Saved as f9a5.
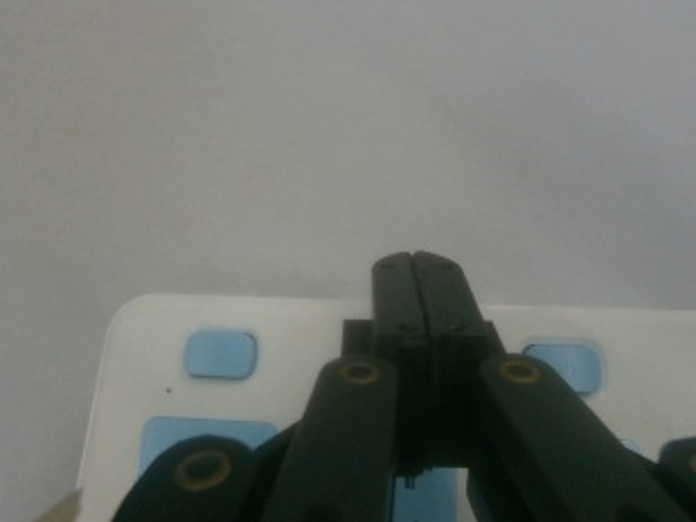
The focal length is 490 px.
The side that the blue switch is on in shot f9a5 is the left.
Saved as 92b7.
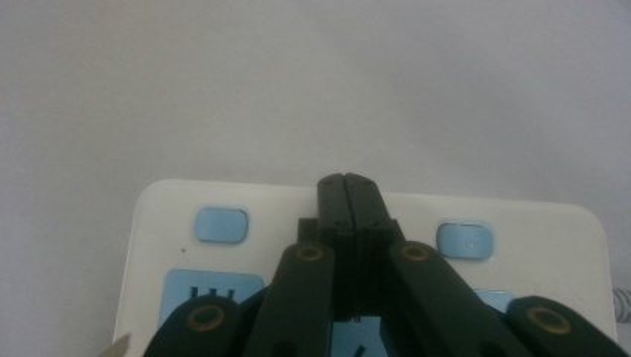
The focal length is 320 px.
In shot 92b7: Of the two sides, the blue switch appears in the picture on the right.
